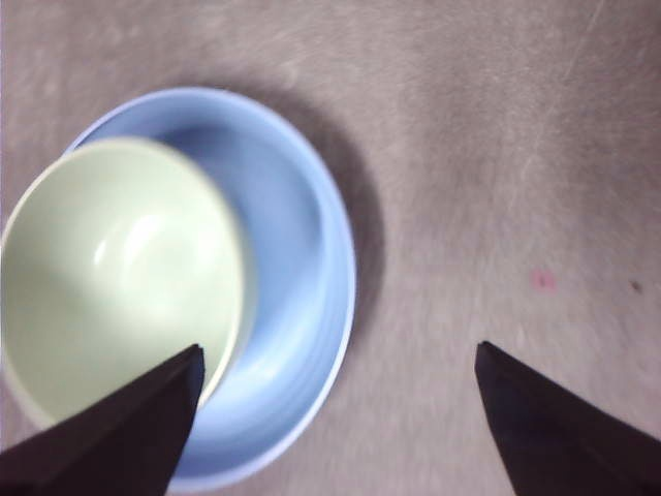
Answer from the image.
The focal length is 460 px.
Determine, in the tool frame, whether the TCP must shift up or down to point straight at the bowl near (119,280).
In the gripper frame, the vertical direction toward the bowl near (119,280) is down.
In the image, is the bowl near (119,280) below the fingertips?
No.
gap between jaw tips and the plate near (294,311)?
The fingertips are 0.122 m from the plate near (294,311).
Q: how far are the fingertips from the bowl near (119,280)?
Approximately 0.201 m.
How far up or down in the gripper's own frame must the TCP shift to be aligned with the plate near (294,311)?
The up/down move of the end effector in its own frame that lines it up with the plate near (294,311) is 0.047 m down.
